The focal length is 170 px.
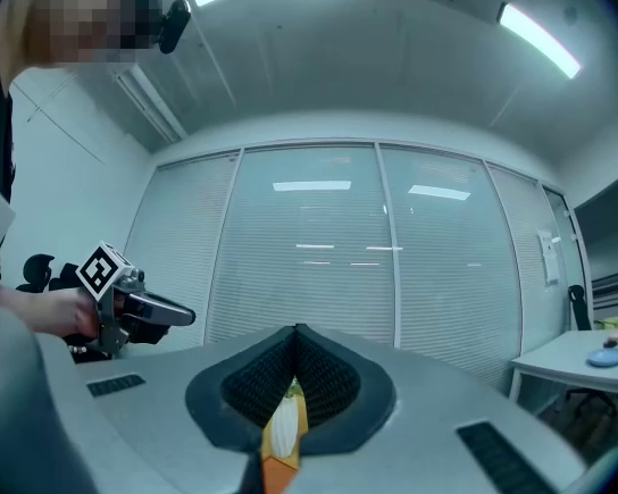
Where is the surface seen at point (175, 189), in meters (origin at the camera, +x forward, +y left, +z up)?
(1.217, 1.176, 0.512)

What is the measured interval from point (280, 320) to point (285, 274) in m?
0.262

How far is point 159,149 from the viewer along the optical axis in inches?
55.90

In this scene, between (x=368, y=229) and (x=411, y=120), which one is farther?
(x=411, y=120)

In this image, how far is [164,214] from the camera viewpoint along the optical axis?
3.775 feet

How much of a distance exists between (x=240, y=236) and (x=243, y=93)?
1923mm

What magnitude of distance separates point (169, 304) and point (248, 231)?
0.890 metres

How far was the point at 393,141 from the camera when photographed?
1184mm

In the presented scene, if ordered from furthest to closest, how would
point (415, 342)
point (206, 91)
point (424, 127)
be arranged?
1. point (206, 91)
2. point (424, 127)
3. point (415, 342)

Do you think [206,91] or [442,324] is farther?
[206,91]

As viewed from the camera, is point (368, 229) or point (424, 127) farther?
point (424, 127)

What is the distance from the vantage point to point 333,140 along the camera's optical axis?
3.977 ft

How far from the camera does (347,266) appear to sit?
95.3cm

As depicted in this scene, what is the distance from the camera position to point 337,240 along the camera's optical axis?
3.284 ft

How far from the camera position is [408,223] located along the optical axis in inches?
39.31

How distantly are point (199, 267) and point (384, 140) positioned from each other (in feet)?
5.507

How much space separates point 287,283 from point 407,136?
1520 mm

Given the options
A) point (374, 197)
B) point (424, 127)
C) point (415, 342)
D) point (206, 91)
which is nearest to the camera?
point (415, 342)

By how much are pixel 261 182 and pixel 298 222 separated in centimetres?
43.0

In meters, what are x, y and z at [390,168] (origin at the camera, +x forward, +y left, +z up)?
(1.130, -0.598, 0.564)

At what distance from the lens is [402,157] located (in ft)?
3.805

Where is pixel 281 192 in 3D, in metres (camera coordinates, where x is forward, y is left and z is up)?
(1.124, 0.187, 0.373)

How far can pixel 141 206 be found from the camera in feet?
3.937
